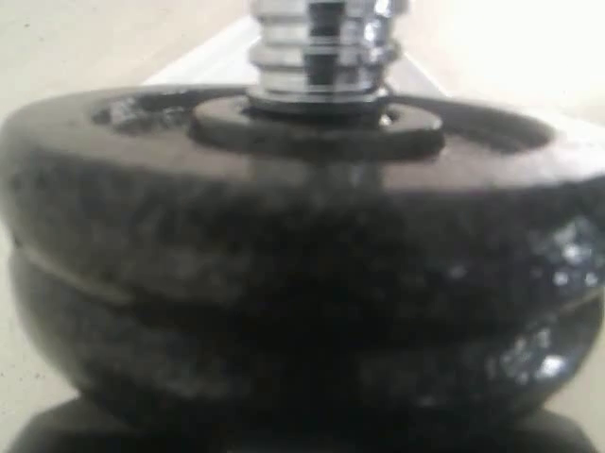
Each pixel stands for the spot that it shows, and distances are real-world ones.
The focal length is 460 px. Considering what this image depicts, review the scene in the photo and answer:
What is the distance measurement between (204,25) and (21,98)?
0.412ft

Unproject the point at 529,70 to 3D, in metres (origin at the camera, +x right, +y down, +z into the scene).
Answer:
(0.191, -0.113, 0.392)

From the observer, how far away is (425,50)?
369 millimetres

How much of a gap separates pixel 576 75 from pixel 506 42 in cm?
6.9

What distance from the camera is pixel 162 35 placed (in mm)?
313

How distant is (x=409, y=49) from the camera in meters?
0.365

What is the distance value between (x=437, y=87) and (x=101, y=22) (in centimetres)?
24.1

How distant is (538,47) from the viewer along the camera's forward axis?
0.405 meters

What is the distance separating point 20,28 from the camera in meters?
0.288

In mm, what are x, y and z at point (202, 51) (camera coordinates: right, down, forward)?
(-67, -105, 317)

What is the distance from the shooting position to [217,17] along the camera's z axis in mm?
330

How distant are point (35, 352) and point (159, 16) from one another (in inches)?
8.77

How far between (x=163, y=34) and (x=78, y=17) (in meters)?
0.052

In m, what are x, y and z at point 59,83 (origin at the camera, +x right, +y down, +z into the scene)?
(-0.145, -0.074, 0.283)

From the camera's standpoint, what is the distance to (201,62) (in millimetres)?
314

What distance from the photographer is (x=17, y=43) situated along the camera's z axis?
0.284m

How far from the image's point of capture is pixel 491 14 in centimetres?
40.6
